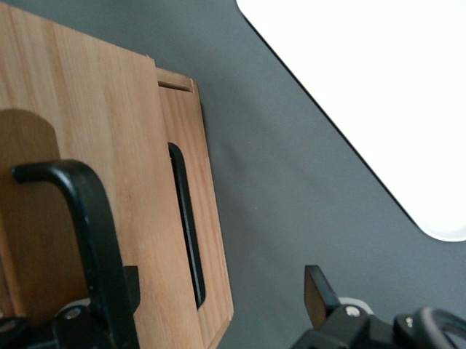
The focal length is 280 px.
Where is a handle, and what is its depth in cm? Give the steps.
Pixel: (178, 166)
Endpoints: (174, 144), (202, 303)
Span in the image = sqrt((202 - 174)^2 + (303 - 144)^2) = 161 px
Real span ≈ 15.7 cm
Depth = focal length * real span / span in the image = 280 * 15.7 / 161 = 27.3 cm
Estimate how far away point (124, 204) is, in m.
0.176
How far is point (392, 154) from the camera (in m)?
0.310
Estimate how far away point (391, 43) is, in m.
0.292
